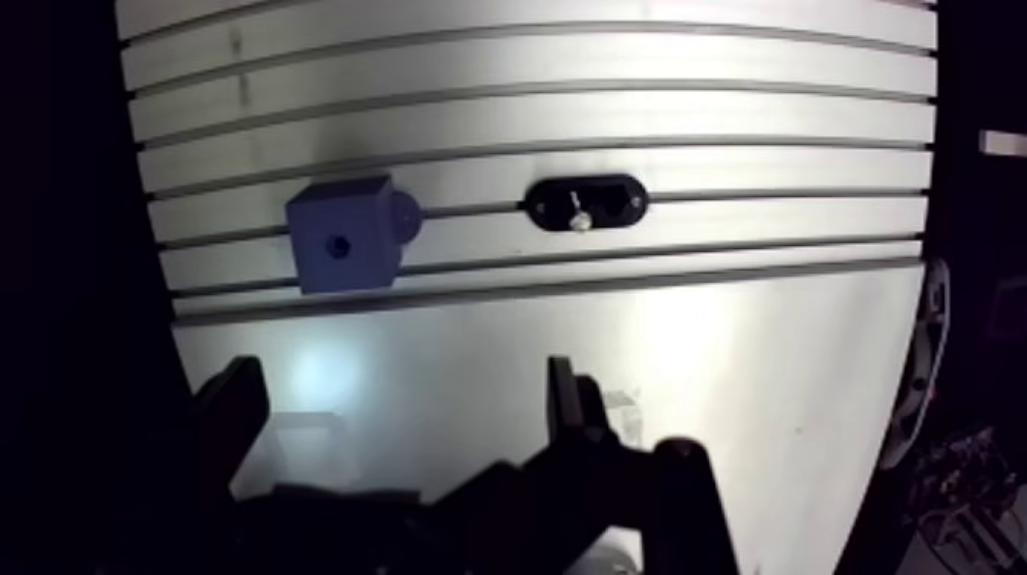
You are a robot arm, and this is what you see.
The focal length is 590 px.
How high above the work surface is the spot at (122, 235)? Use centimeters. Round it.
about 3 centimetres
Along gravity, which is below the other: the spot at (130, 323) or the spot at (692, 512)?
the spot at (130, 323)
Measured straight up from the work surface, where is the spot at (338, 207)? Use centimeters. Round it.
about 7 centimetres
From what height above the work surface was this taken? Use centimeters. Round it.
about 49 centimetres
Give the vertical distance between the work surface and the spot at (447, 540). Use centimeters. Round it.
about 42 centimetres
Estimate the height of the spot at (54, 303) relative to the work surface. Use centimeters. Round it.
about 14 centimetres
